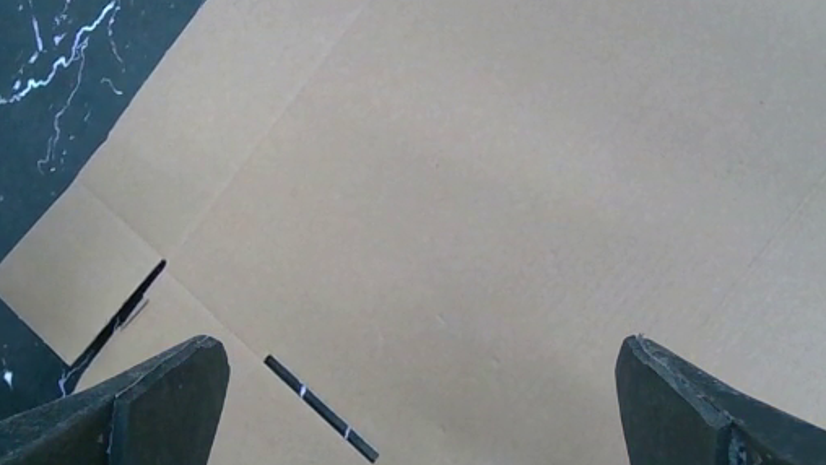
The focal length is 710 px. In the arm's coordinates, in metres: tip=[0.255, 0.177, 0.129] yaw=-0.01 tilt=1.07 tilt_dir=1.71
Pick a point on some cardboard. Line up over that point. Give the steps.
Cardboard: at (540, 119)
Spot straight below the gripper: (506, 369)
Gap right in the image ≈ 0.016 m
Gap up in the image ≈ 0.093 m
Image right, in the arm's axes = (cos(yaw), sin(yaw)) = (cos(-0.01), sin(-0.01)) = (1.000, -0.010)
Image up, in the arm's axes = (-sin(yaw), cos(yaw)) = (0.010, 1.000)
Move = gap right * image right + gap up * image up = 0.016 * (1.000, -0.010) + 0.093 * (0.010, 1.000) = (0.017, 0.093) m
Target = tip + move = (0.255, 0.177) + (0.017, 0.093) = (0.272, 0.270) m
Distance to move = sqrt(0.017^2 + 0.093^2) = 0.095 m
Lined up before the move (within 0.02 m)? 0.095 >= 0.02, so no
